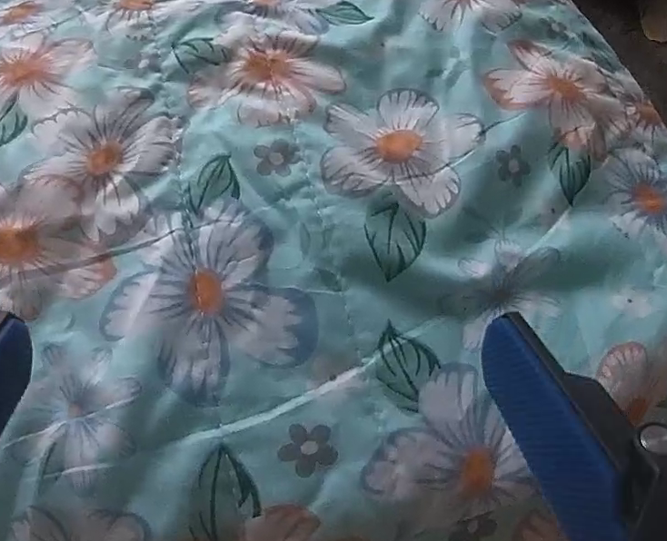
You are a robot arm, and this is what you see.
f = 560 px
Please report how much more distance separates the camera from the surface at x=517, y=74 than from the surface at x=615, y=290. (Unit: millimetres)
39
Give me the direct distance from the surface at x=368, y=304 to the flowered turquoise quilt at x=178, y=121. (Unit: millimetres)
107
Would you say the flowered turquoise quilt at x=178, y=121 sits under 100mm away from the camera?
Nope
